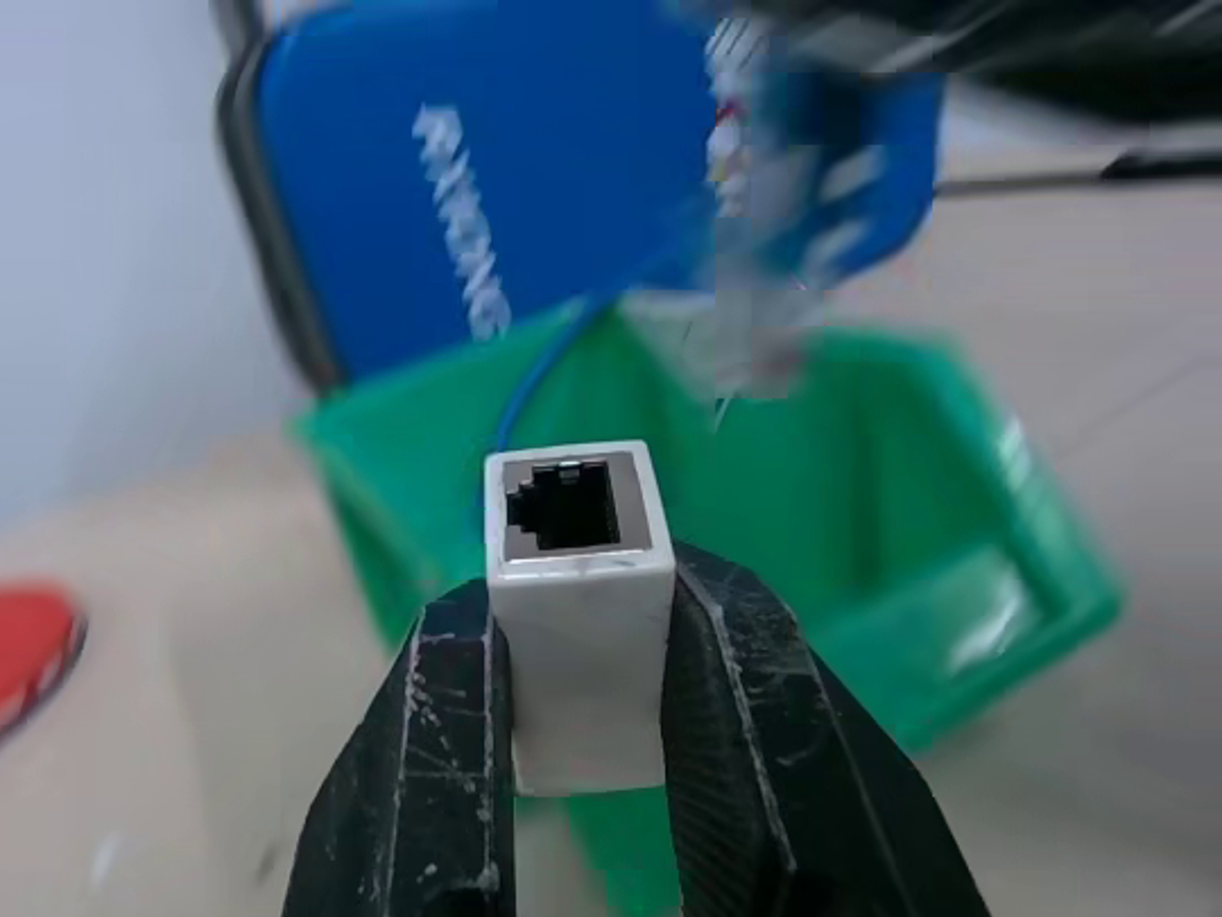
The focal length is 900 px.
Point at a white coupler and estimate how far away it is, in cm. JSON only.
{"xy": [575, 594], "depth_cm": 8.4}
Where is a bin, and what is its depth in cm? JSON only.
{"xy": [951, 544], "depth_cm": 18.2}
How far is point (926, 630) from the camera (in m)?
0.161
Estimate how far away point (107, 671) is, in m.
0.332
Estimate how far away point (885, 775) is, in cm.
6.3
